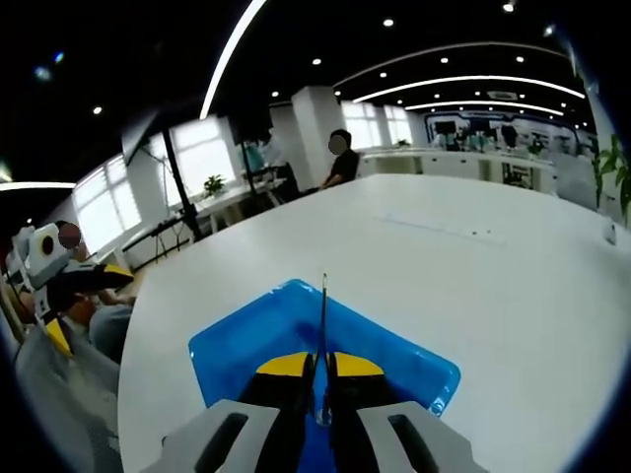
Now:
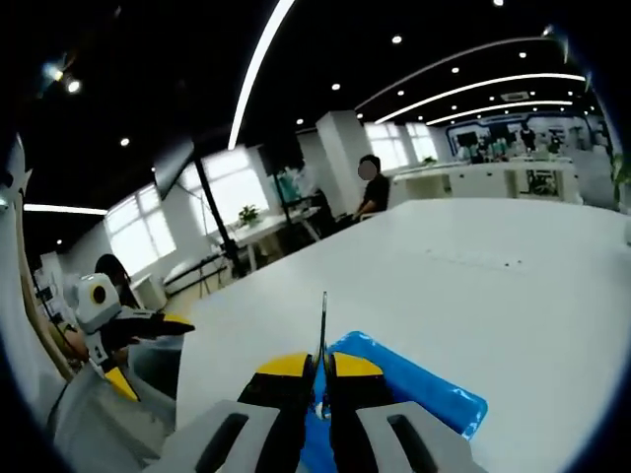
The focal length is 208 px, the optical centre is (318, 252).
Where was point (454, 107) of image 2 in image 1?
[436, 96]
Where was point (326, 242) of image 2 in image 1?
[291, 206]
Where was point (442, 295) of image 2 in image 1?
[401, 254]
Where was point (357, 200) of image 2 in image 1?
[324, 174]
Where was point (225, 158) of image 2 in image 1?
[195, 128]
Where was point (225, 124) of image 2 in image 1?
[198, 93]
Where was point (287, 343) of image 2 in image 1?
[230, 299]
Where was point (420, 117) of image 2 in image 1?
[400, 101]
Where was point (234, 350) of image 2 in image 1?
[178, 308]
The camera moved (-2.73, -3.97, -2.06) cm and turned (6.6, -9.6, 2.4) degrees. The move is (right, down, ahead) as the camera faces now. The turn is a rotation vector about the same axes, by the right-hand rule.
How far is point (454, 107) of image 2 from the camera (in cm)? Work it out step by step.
Match in image 1: (436, 96)
Lens distortion: too large to triangulate
Depth by eye ≈ 369.0 cm
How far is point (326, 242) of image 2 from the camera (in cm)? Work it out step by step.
Match in image 1: (291, 206)
Lens distortion: small
With the camera's turn undone = (291, 206) rotated by (-6.6, 9.6, -2.4) degrees = (325, 231)
Parallax in y = 231 - 242 = -11 px
Pixels from centre = 231 - 252 = -21 px
Depth = (focal length * move down - pixels from centre * move ahead) / parallax = (208 * (-3.97) - (-21) * (-2.06)) / (-11) = (-825.76 - 43.26) / (-11) = -869.02 / (-11) = 79.0 cm
